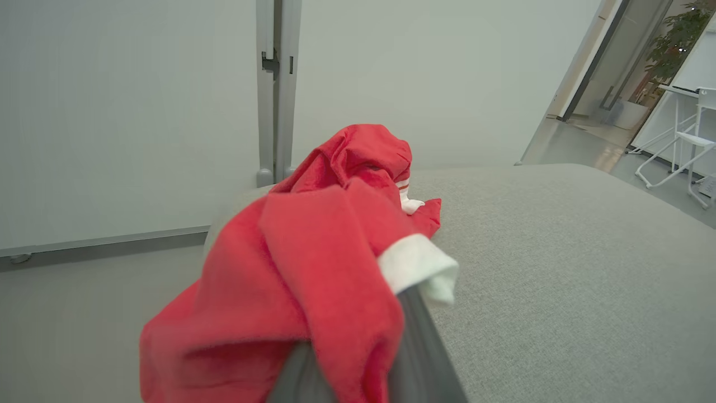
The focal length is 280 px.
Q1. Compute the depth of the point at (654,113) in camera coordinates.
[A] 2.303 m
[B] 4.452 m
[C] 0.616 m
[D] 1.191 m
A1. A

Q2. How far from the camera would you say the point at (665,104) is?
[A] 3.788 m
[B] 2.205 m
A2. B

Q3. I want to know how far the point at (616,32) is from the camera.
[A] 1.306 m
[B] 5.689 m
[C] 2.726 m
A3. C

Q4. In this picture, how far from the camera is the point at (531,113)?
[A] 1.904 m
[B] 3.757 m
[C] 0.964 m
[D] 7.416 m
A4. C

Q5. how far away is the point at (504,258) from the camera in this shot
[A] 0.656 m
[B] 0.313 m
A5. B

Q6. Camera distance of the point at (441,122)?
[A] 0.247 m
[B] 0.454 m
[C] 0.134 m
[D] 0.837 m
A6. D

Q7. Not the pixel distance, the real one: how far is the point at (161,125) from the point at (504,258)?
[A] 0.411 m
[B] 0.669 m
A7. B

